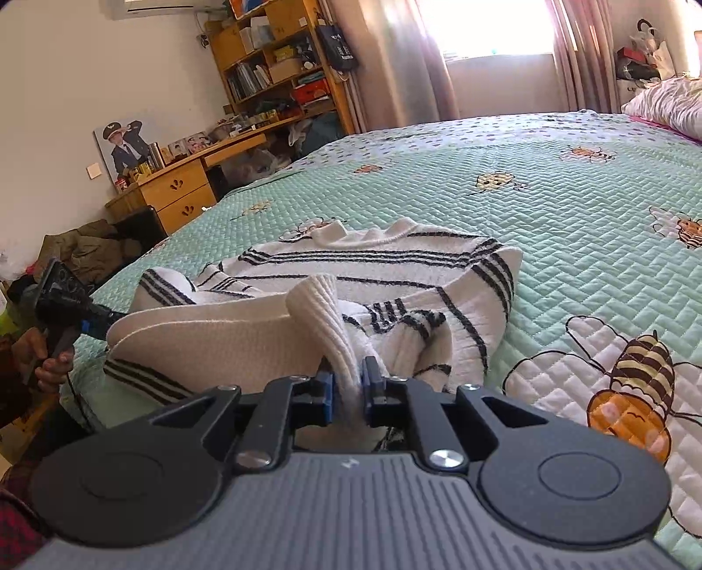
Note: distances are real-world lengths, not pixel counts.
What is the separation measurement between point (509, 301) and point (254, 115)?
253.2 centimetres

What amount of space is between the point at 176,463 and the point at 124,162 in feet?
7.45

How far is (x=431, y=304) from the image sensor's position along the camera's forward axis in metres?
0.24

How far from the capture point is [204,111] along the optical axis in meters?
2.16

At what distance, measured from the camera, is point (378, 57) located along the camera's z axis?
1975 millimetres

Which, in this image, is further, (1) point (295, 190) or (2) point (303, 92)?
(2) point (303, 92)

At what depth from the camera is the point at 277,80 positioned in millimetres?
2145

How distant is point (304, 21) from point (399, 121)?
1064 millimetres

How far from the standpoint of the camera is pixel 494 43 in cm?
180.2

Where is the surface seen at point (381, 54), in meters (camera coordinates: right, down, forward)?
(0.223, -1.704, 1.954)

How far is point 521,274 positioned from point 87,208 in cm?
212.2

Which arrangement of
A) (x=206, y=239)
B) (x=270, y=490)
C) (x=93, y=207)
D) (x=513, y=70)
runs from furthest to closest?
1. (x=513, y=70)
2. (x=93, y=207)
3. (x=206, y=239)
4. (x=270, y=490)

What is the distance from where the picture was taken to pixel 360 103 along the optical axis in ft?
7.30

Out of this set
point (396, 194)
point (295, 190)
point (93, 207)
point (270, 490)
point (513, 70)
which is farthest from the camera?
point (513, 70)

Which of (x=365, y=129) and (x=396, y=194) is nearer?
(x=396, y=194)

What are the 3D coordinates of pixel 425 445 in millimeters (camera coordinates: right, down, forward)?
(15, 33, 61)

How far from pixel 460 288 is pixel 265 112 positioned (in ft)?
8.51

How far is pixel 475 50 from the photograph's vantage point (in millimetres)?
1894

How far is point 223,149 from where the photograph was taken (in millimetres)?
1780

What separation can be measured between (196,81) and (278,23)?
79.8 cm

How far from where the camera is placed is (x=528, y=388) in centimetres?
18.1

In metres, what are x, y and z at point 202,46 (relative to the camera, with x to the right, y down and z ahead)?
(-1.254, -2.042, 2.017)

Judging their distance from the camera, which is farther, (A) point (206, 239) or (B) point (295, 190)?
(B) point (295, 190)
